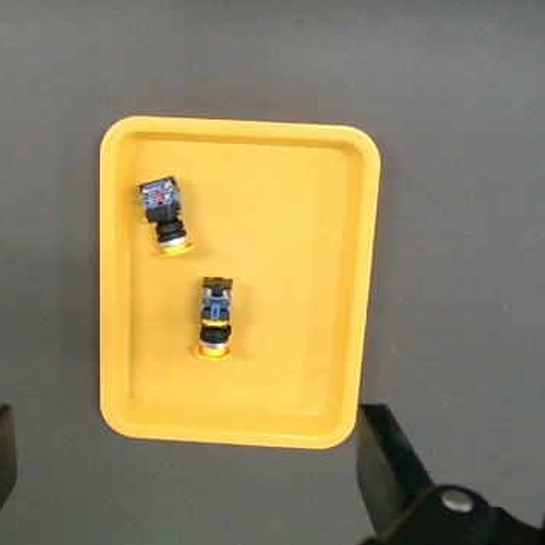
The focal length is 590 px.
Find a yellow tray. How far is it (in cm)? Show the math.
Location: (277, 215)
Edges: (225, 443), (242, 121)
Apparent size = sqrt((242 - 225)^2 + (443 - 121)^2) = 322 px
Real size: about 33.7 cm
Depth = focal length * real size / apparent size = 590 * 33.7 / 322 = 61.7 cm
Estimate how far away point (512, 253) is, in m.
0.591
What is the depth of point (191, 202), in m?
0.598
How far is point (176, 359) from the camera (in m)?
0.632
